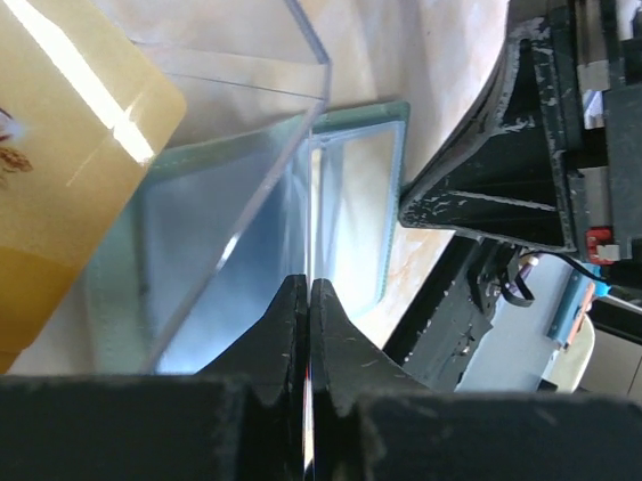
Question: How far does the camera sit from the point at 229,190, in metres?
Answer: about 0.149 m

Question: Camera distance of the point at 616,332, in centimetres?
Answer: about 399.9 cm

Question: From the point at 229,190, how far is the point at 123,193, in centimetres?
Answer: about 6.2 cm

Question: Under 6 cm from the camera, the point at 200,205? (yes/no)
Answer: no

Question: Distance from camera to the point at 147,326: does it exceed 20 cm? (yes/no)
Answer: no

